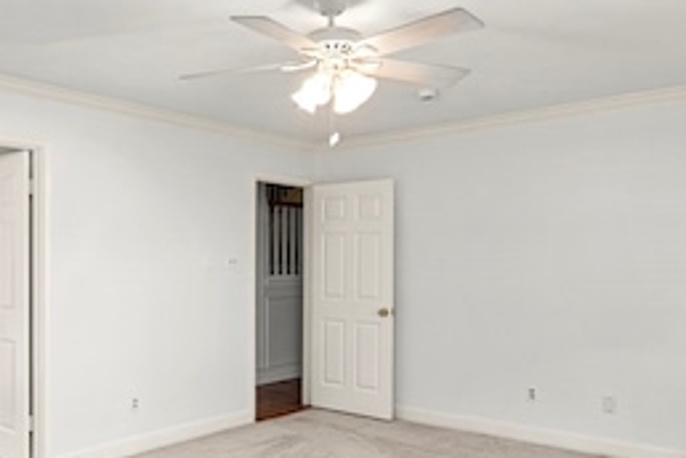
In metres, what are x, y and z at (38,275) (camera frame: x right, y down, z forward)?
(-1.91, 0.29, 4.24)

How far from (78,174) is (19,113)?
0.54 m

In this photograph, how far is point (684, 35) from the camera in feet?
12.8

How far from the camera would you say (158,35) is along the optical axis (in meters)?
3.42

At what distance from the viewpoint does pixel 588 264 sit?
5.31 metres

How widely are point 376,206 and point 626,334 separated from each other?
82.8 inches

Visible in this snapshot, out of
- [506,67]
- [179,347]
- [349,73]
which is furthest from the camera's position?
[179,347]

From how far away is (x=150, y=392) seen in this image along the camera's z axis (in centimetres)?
492

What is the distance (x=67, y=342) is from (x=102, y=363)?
322 mm

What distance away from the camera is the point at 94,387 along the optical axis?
4505 millimetres

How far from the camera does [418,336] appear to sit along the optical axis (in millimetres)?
6018

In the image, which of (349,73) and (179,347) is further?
(179,347)

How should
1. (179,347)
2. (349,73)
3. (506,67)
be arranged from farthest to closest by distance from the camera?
(179,347)
(506,67)
(349,73)

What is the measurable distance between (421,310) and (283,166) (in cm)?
168

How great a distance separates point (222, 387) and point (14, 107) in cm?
264

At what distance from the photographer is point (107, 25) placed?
3247 mm

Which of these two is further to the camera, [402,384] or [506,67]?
[402,384]

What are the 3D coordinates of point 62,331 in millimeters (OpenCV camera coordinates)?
(-1796, 651, 4317)

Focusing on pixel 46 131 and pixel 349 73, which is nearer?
pixel 349 73

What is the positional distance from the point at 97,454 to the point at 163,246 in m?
1.52

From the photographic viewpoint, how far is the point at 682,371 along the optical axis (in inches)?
195

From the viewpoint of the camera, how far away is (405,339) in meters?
6.09

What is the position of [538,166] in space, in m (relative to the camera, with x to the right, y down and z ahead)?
(1.34, -0.43, 5.53)
